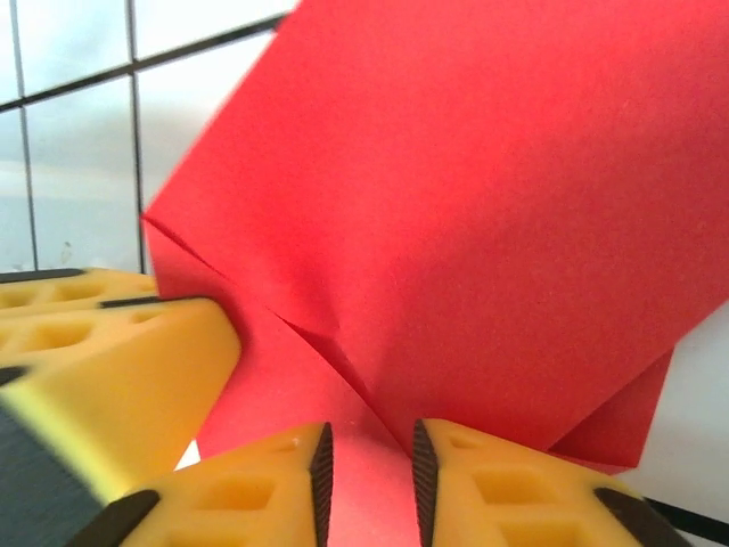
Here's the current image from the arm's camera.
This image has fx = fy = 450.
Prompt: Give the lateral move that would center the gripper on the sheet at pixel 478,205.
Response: Estimate: 0.8 inches to the right.

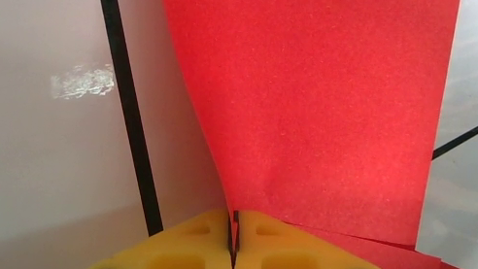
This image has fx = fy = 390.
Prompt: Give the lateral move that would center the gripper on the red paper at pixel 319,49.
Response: Estimate: 1.0 inches to the right.

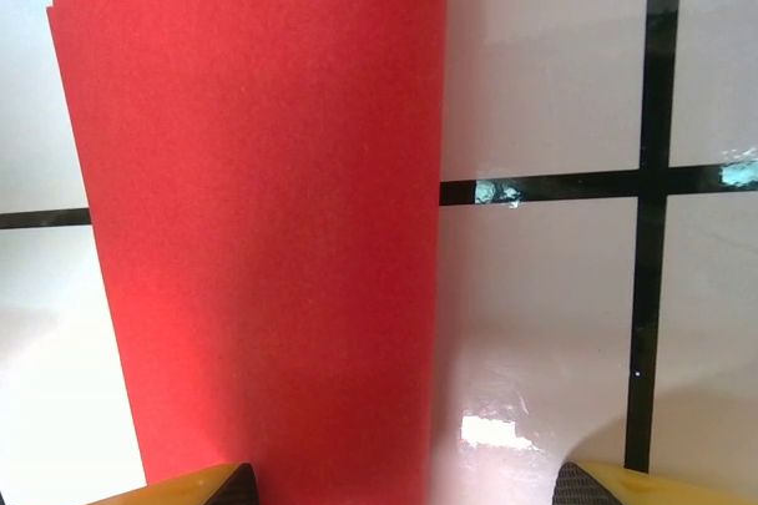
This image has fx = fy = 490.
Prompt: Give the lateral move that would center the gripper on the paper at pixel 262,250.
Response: Estimate: 1.0 inches to the left.

